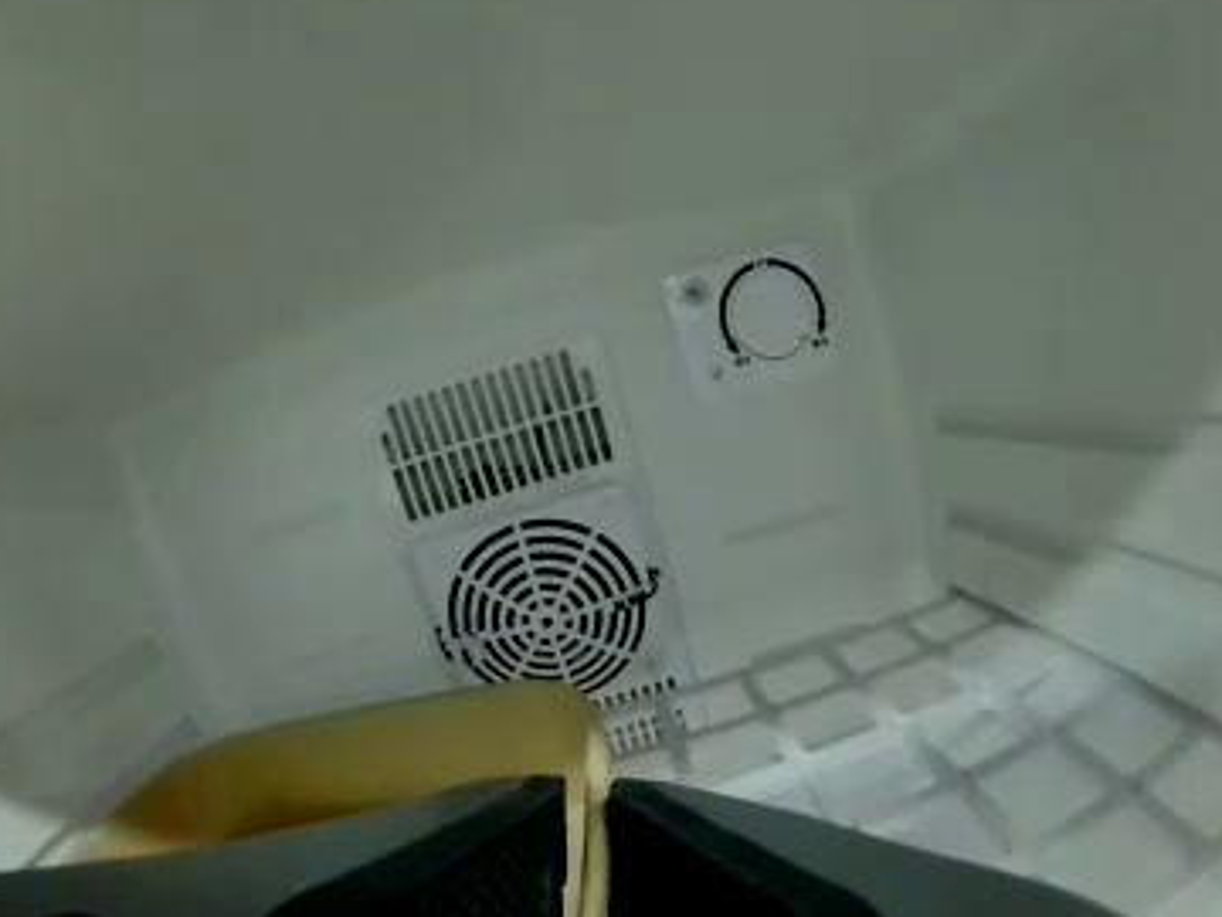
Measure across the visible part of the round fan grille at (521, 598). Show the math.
True size ~ 8.4 cm
Endpoints: (449, 591), (644, 612)
Size in pixels = sqrt((644 - 449)**2 + (612 - 591)**2) = 196 px
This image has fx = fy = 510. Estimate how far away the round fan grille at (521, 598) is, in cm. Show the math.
Distance = focal length * true size / size in pixels = 510 * 8.4 / 196 = 21.9 cm
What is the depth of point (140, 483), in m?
0.194
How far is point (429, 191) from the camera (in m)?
0.158
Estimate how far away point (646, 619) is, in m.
0.219
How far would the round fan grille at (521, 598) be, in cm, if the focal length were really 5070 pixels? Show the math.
Distance = focal length * true size / size in pixels = 5070 * 8.4 / 196 = 217.3 cm
